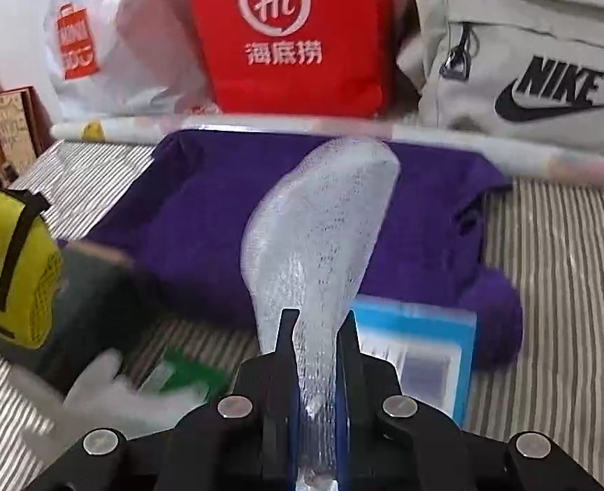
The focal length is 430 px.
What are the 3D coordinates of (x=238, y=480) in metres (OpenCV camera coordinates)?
(-0.011, 0.040, 0.065)

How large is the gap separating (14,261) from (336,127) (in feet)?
1.104

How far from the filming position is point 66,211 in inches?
18.37

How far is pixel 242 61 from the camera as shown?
49.3 centimetres

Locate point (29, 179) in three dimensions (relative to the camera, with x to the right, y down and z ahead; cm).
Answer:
(-40.0, -8.8, 53.3)

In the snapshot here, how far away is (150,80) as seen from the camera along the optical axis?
1.655ft

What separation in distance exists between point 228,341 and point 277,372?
236 millimetres

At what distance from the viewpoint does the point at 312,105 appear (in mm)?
507

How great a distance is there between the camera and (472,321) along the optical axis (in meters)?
0.236

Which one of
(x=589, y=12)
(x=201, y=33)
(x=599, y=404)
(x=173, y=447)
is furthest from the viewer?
(x=201, y=33)

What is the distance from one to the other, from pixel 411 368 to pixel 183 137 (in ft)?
1.198

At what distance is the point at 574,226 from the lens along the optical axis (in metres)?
0.347

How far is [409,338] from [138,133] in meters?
0.442

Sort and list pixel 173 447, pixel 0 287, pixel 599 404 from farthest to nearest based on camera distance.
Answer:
pixel 599 404 → pixel 0 287 → pixel 173 447

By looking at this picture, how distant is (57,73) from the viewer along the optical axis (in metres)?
0.518

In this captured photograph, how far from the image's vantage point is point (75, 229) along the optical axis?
1.437ft

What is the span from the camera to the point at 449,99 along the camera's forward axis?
41.4 cm

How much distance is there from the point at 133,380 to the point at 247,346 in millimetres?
93

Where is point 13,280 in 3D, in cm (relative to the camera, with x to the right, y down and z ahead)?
(-15.3, 2.2, 19.2)

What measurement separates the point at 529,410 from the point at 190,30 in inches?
22.52

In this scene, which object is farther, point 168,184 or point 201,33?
point 201,33

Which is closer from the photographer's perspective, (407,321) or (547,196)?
(407,321)

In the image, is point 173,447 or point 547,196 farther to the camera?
point 547,196
